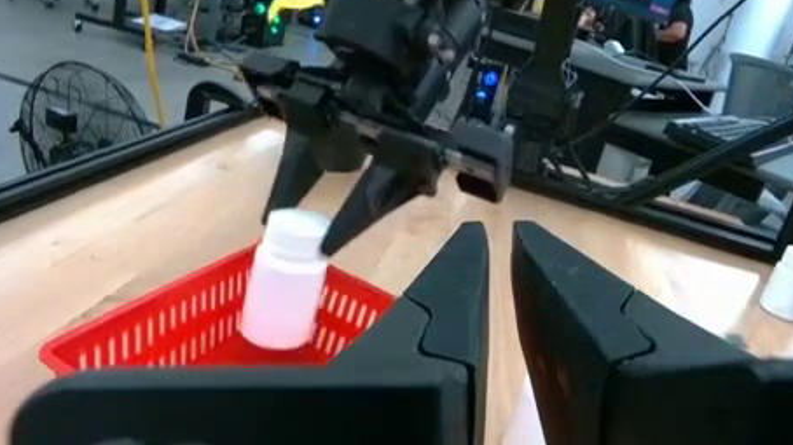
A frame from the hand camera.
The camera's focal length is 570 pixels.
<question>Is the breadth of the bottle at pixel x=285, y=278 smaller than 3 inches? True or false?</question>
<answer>True.</answer>
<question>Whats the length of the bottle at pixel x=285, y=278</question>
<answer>3.0 inches.</answer>
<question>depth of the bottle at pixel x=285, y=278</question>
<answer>11.9 inches.</answer>
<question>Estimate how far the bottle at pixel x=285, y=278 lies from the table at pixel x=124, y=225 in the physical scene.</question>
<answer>8.6 inches.</answer>
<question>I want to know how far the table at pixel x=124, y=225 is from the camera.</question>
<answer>17.4 inches.</answer>
